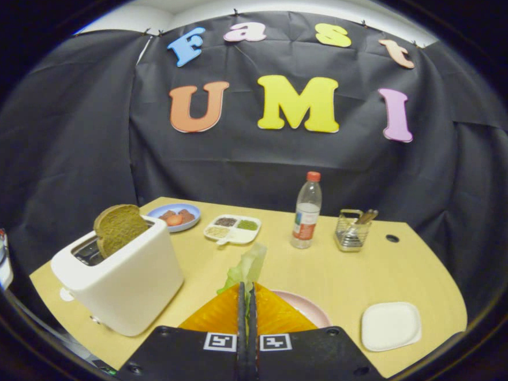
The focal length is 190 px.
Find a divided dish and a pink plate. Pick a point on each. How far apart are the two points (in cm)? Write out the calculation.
Divided dish: pixel (232, 229), depth ≈ 56.5 cm
Pink plate: pixel (310, 307), depth ≈ 26.1 cm
Offset across the image ≈ 20.0 cm
Depth offset = 56.5 − 26.1 = 30.4 cm
Total distance = √(offset across the image² + depth offset²) = √(20.0² + 30.4²) = 36.4 cm
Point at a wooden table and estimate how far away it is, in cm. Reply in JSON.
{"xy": [320, 269], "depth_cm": 40.6}
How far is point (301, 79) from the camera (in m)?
0.641
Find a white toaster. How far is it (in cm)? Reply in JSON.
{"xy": [123, 283], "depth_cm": 16.9}
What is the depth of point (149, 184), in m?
0.915
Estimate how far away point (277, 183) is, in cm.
82.6
